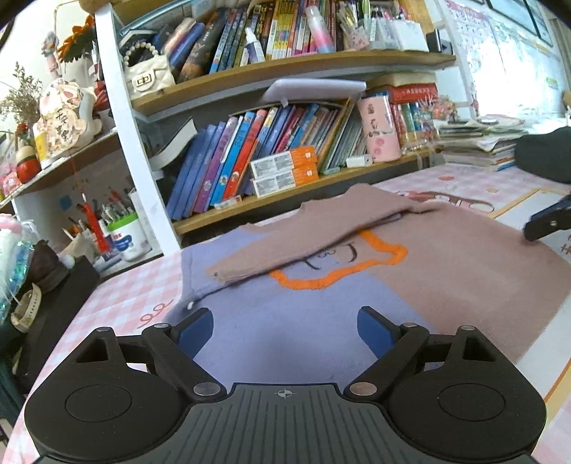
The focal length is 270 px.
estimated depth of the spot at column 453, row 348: 0.072 meters.
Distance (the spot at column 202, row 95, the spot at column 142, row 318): 0.509 meters.
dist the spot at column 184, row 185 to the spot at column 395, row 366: 0.589 meters.
